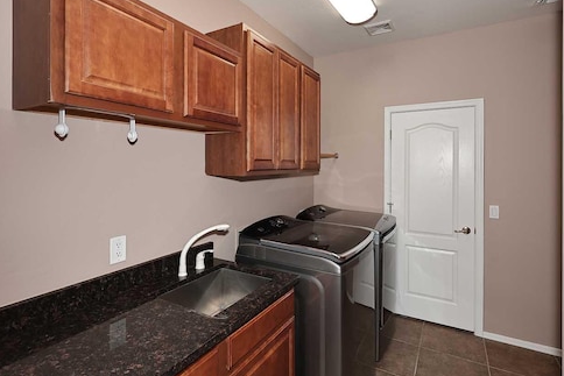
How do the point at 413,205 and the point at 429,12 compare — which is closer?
the point at 429,12

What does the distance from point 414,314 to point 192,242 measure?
2.43 m

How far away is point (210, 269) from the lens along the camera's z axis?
182cm

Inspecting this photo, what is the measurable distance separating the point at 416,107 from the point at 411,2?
96 centimetres

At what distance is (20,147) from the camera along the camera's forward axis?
3.67 ft

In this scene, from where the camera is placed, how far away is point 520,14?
245 cm

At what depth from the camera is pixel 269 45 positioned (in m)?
1.94

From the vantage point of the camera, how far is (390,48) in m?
3.03

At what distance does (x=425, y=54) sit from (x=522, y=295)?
2.21 meters

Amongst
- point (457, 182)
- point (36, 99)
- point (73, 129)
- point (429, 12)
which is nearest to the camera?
point (36, 99)

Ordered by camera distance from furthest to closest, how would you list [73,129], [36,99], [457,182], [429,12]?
1. [457,182]
2. [429,12]
3. [73,129]
4. [36,99]

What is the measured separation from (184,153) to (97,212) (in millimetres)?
578

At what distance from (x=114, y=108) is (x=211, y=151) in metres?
0.82

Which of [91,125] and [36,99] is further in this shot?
[91,125]

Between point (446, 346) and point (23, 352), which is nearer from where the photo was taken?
point (23, 352)

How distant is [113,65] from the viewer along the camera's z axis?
1086 millimetres

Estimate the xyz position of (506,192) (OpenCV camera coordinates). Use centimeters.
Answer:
(187, 3, 272)

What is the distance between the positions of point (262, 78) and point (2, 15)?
47.3 inches

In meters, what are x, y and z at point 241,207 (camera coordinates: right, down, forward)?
(-0.29, 0.14, 2.32)

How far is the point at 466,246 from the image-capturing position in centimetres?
289

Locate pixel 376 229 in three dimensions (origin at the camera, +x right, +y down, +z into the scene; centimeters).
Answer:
(71, 31, 245)

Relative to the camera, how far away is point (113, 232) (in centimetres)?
145

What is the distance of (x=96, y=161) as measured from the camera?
1.36 m
